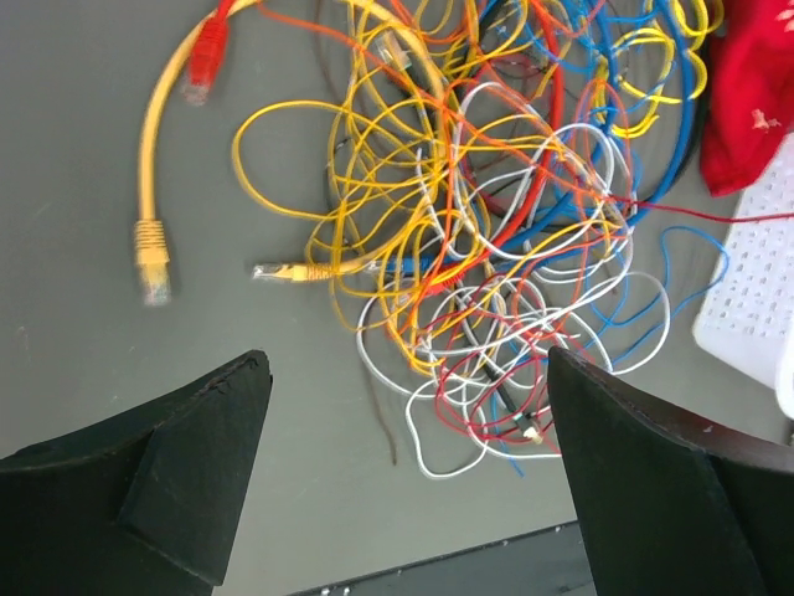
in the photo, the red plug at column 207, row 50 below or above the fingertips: Above
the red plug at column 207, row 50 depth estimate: 0.236 m
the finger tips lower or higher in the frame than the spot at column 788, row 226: Lower
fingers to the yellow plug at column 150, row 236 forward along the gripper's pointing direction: 0.100 m
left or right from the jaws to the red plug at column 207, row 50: Left
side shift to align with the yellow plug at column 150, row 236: Left: 0.131 m
